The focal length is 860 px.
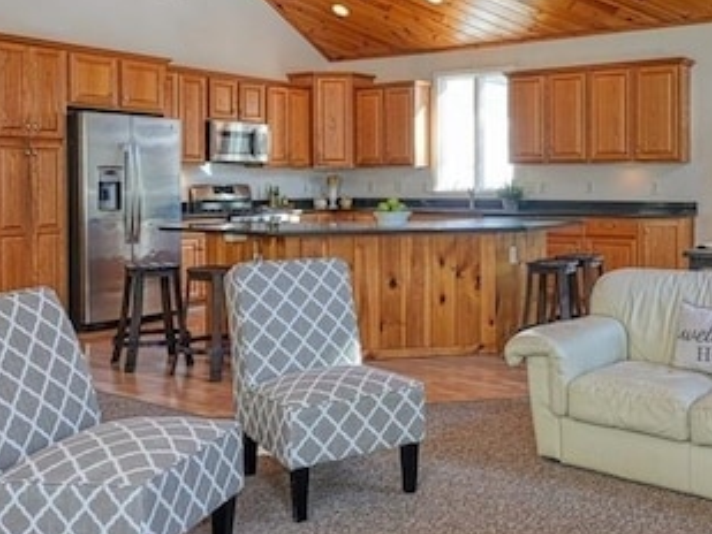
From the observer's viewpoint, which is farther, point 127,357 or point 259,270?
point 127,357

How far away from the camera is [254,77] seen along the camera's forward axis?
924 cm

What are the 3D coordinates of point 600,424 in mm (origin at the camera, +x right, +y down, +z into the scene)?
(976, 631, 3372)

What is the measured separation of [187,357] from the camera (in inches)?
228

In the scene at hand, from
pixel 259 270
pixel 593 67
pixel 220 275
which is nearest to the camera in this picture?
pixel 259 270

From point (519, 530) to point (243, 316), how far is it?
4.40 feet

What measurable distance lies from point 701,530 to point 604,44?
6102mm

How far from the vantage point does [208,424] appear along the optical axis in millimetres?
2879

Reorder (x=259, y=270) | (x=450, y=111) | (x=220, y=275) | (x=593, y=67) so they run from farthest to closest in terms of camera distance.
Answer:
(x=450, y=111), (x=593, y=67), (x=220, y=275), (x=259, y=270)

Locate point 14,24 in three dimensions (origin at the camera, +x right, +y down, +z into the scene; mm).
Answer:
(-2773, -2020, 7440)

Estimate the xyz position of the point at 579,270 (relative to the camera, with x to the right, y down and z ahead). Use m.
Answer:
(1.58, 0.03, 5.92)

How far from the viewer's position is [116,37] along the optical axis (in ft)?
26.8

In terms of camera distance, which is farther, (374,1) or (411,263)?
(374,1)

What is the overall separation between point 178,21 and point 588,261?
4.95 meters

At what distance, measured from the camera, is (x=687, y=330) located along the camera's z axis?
3.51 meters

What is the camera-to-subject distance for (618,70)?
7.62 metres

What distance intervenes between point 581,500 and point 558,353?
0.58 meters

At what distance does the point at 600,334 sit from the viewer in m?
3.65

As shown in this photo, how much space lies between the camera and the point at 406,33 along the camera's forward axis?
29.9ft

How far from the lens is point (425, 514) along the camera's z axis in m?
3.17

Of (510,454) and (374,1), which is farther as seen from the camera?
(374,1)

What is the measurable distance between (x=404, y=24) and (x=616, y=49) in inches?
90.0

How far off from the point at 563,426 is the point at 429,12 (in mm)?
5950
